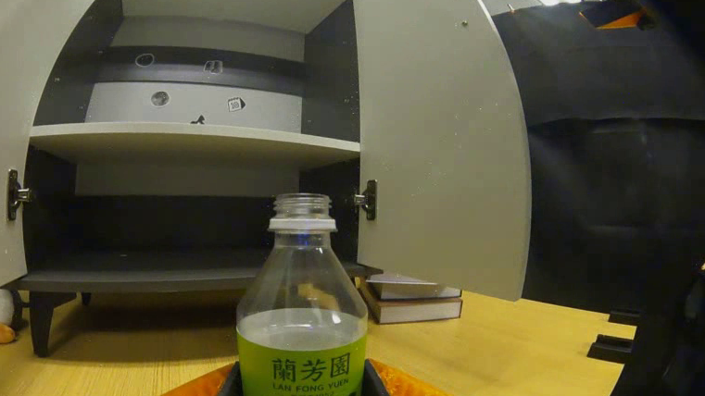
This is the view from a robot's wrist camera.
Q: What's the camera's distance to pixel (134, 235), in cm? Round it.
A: Roughly 44 cm
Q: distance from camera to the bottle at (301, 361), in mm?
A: Roughly 97 mm
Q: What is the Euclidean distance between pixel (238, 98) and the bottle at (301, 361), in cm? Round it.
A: Roughly 64 cm
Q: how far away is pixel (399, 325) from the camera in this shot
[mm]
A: Roughly 483 mm
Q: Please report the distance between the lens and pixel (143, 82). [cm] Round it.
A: Roughly 47 cm
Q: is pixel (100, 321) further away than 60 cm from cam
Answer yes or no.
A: No
